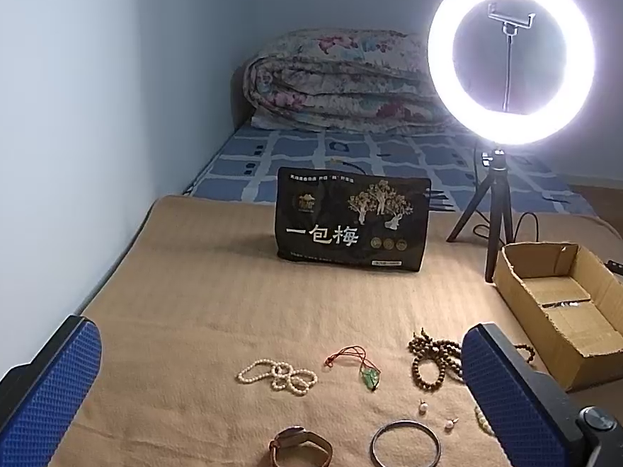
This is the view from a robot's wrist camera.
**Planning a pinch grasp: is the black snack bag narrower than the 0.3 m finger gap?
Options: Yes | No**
Yes

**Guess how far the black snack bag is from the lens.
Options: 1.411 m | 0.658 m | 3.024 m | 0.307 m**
0.658 m

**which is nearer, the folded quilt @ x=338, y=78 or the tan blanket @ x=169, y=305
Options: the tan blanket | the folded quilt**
the tan blanket

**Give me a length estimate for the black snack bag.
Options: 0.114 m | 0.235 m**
0.235 m

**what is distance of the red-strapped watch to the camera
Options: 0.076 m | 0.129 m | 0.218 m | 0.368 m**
0.368 m

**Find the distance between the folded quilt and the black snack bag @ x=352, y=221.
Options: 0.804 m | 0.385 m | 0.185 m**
0.804 m

